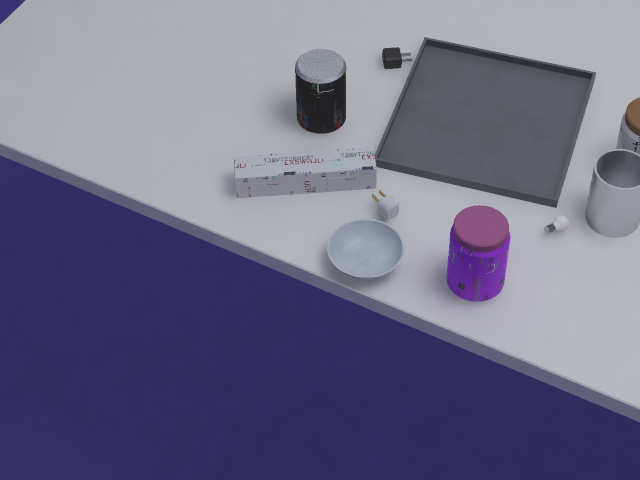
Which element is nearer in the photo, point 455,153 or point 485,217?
point 485,217

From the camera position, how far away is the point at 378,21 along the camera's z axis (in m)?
2.31

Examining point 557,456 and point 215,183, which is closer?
point 215,183

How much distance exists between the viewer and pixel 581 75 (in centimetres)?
220.6

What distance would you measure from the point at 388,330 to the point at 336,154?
0.96m

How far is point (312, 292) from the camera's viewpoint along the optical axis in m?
3.03

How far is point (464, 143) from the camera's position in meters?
2.12

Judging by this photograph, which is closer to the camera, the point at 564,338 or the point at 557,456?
the point at 564,338

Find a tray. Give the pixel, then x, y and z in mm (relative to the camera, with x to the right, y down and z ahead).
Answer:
[487, 121], at (250, -177, 2148)

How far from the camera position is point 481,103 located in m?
2.17

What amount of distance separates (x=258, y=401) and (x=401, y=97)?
0.90m

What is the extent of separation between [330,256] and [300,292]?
1.08 m

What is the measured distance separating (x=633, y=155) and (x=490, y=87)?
1.002 ft

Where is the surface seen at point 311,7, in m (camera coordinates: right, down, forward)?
(-0.014, -0.377, 2.331)

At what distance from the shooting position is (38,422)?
2.82 m

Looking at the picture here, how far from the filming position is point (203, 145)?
212.7 cm

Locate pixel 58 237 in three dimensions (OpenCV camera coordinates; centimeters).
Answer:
(-57.1, -0.5, 313.6)

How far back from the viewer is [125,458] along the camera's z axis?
2.76 meters

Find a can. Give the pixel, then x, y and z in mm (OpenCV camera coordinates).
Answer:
[320,91], at (1, -214, 2069)
